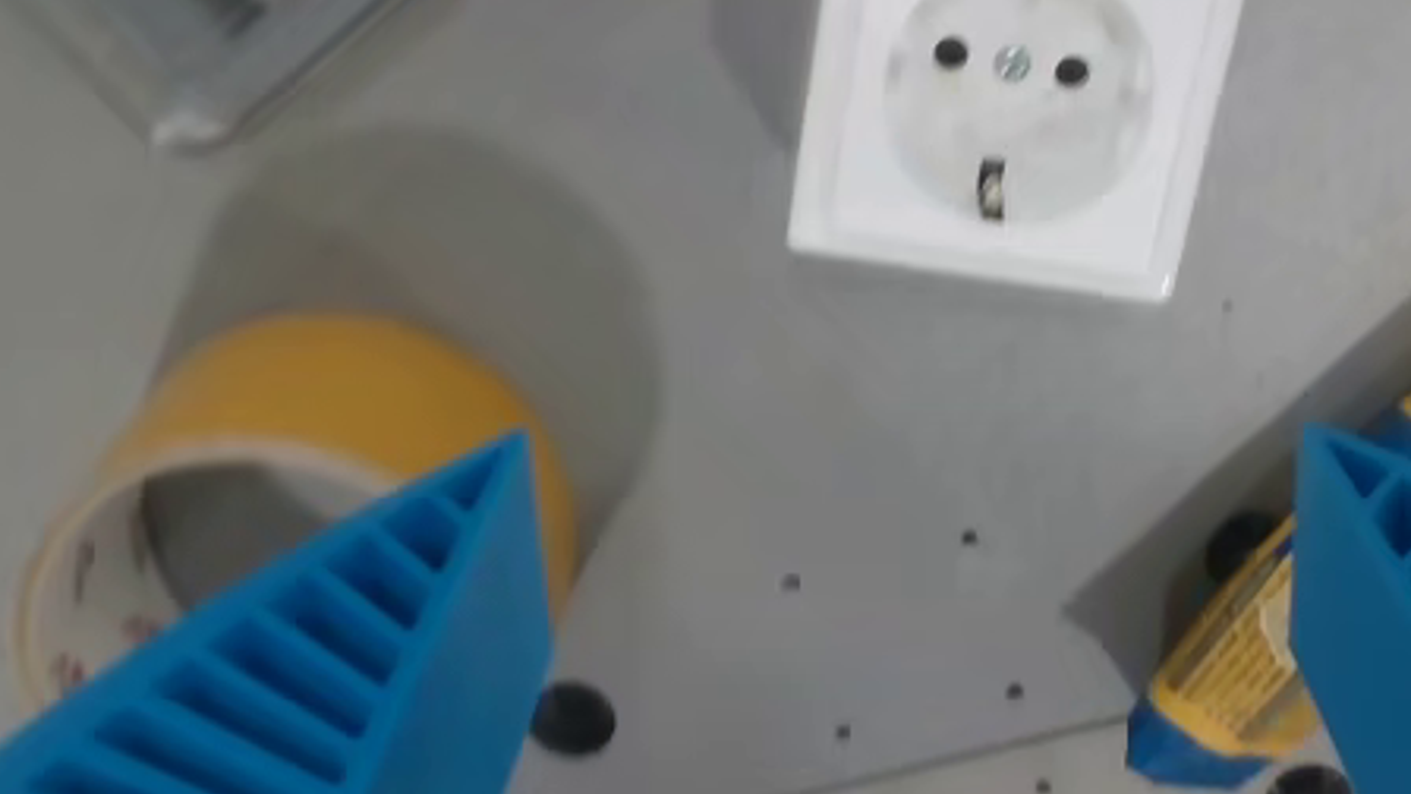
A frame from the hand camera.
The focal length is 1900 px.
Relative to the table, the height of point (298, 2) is 0.018 m.
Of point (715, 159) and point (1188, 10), point (1188, 10) is higher.
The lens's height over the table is 0.324 m.
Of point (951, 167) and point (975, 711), point (951, 167) is higher.
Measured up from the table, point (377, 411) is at 0.033 m.
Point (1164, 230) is 0.047 m above the table.
